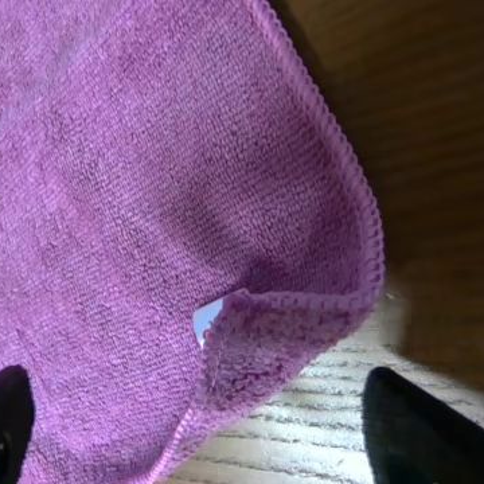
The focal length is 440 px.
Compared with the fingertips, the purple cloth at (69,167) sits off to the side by 4.2cm to the left.
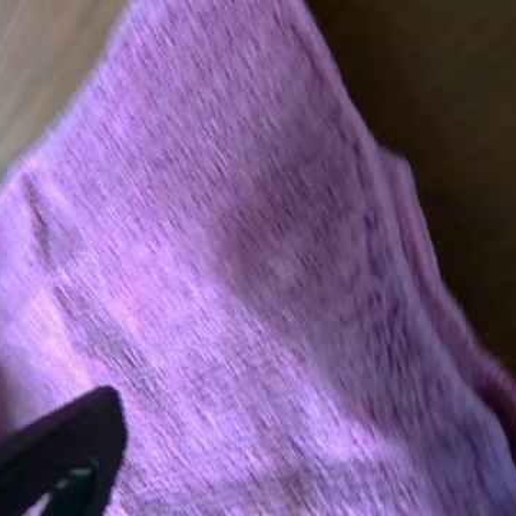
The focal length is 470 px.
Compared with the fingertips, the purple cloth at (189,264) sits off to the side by 3.8cm to the left.
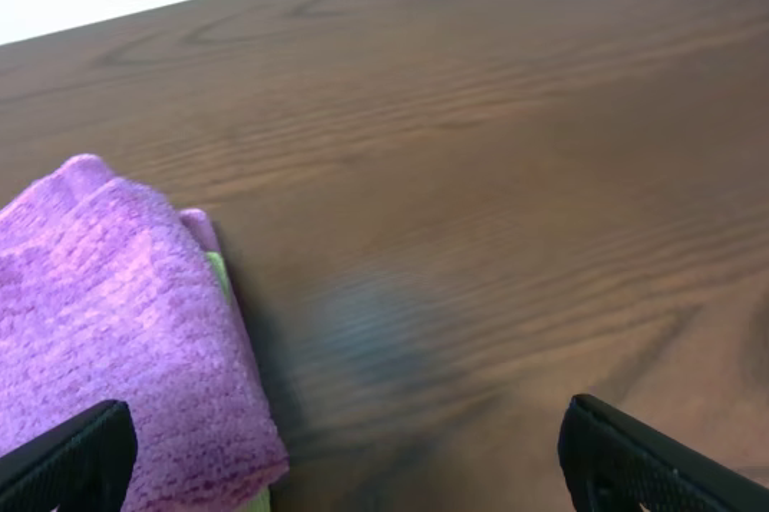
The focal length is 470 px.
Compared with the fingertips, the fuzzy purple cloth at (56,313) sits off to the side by 11.0cm to the left.
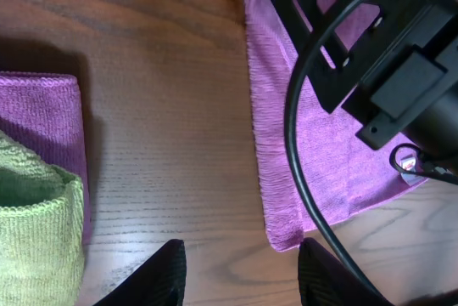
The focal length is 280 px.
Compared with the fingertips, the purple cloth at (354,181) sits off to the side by 13.9cm to the right.
